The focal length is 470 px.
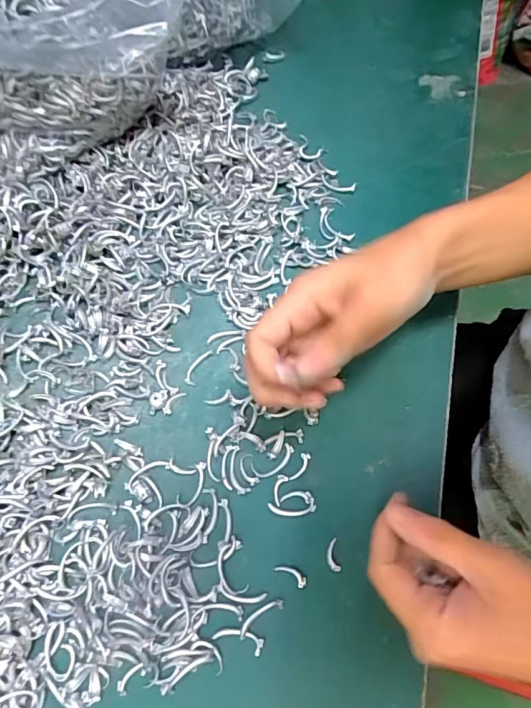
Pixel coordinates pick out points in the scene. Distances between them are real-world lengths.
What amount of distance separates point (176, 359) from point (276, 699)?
0.738ft

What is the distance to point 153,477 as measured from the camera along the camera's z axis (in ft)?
0.993

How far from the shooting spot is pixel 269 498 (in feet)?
0.955

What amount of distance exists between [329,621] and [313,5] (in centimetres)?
56.0

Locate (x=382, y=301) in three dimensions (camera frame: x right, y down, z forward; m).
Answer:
(0.061, -0.025, 0.238)

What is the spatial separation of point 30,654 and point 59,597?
3.2 centimetres

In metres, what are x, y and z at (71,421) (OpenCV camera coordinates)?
(-0.130, 0.049, 0.320)

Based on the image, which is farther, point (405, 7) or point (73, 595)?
point (405, 7)

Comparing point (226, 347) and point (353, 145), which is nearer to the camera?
point (226, 347)

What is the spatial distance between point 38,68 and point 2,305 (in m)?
0.170

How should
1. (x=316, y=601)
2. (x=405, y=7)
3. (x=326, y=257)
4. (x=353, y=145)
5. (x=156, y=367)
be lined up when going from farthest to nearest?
(x=405, y=7) → (x=353, y=145) → (x=326, y=257) → (x=156, y=367) → (x=316, y=601)

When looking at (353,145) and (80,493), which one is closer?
(80,493)

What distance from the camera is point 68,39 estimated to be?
14.29 inches

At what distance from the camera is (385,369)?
0.328 metres

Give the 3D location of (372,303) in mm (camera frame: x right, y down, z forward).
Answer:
(55, -24, 236)

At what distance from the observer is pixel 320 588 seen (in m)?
0.264

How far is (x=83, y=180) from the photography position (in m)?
0.404

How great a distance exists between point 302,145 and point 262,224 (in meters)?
0.093

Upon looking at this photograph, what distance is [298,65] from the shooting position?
478 mm

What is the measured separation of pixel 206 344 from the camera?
34.6 centimetres

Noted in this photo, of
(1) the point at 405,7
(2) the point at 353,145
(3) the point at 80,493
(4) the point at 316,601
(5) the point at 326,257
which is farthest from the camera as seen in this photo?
(1) the point at 405,7

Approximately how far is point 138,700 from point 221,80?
1.627 ft

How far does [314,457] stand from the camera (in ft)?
0.987
